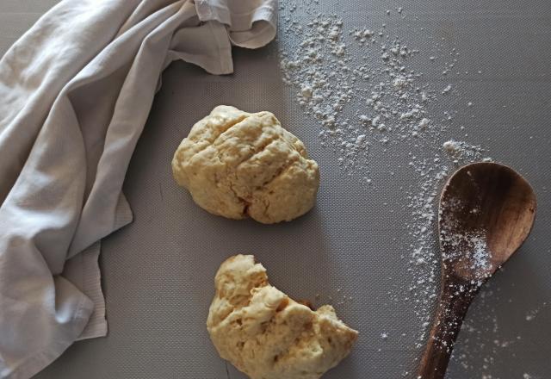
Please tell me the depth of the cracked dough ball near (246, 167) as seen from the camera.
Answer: 51.1 centimetres.
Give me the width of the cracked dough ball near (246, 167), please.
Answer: 10.0 centimetres.
